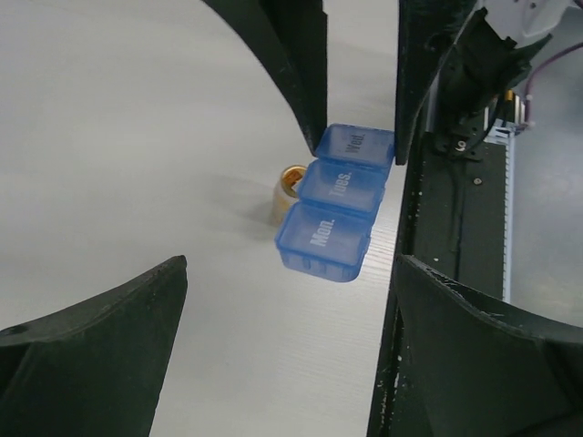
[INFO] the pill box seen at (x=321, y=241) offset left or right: 0.6 in to the right
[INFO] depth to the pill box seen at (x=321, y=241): 6.5 in
